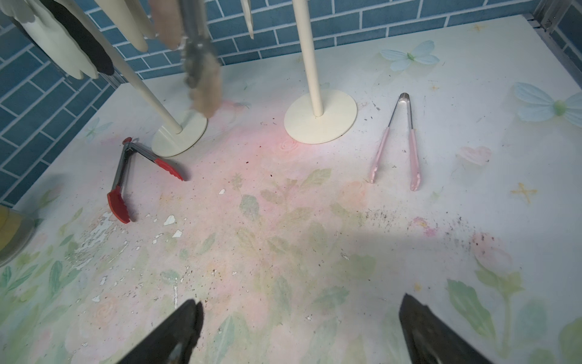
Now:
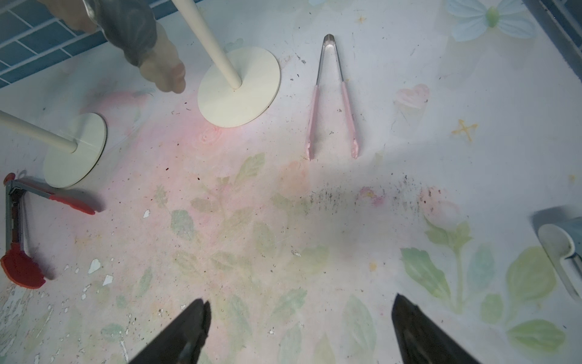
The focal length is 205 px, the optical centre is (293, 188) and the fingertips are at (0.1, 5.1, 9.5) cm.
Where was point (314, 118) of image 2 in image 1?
[381, 152]
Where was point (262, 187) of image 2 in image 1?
[324, 194]
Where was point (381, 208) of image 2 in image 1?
[432, 239]
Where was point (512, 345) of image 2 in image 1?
out of view
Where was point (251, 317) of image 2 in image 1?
[293, 299]
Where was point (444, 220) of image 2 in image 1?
[495, 265]
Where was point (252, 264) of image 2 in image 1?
[303, 254]
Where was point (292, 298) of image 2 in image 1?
[334, 294]
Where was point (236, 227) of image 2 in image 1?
[295, 221]
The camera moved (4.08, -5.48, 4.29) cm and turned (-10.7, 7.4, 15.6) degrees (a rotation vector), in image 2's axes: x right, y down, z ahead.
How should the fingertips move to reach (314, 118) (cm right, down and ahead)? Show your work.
In image 1: (381, 152)
Lens distortion: small
Without the rotation = (381, 152) rotated by (10.7, -7.4, -15.6) degrees = (338, 94)
Parallax in x = 338 - 314 = 24 px
Pixels from centre = 338 - 293 = 45 px
Depth = (focal length * move right - pixels from centre * move ahead) / parallax = (205 * 4.08 - 45 * 4.29) / 24 = (836.4 - 193.05) / 24 = 643.35 / 24 = 26.8 cm
Right of the camera ≈ 2.7 cm
Down from the camera ≈ -8.6 cm
From the fingertips = (right, down, depth) - fingertips = (2.7, -8.6, 26.8) - (0.1, 5.1, 9.5) = (2.6, -13.7, 17.3) cm
Would the fingertips close on that exact spot? no
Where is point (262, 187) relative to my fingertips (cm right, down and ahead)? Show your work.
In image 1: (324, 194)
Lens distortion: small
Without the rotation = (324, 194) rotated by (10.7, -7.4, -15.6) degrees = (293, 151)
Parallax in y = 151 - 187 = -36 px
Pixels from centre = 151 - 188 = -37 px
Depth = (focal length * move down - pixels from centre * move ahead) / parallax = (205 * (-5.48) - (-37) * 4.29) / (-36) = (-1123.4 - (-158.73)) / (-36) = -964.67 / (-36) = 26.8 cm
Right of the camera = (x - centre x) * depth / focal length = (262 - 293) * 26.8 / 205 = -4.1 cm
Down from the camera = (y - centre y) * depth / focal length = (187 - 188) * 26.8 / 205 = -0.1 cm
From the fingertips = (right, down, depth) - fingertips = (-4.1, -0.1, 26.8) - (0.1, 5.1, 9.5) = (-4.2, -5.2, 17.3) cm
Would the fingertips close on that exact spot? no
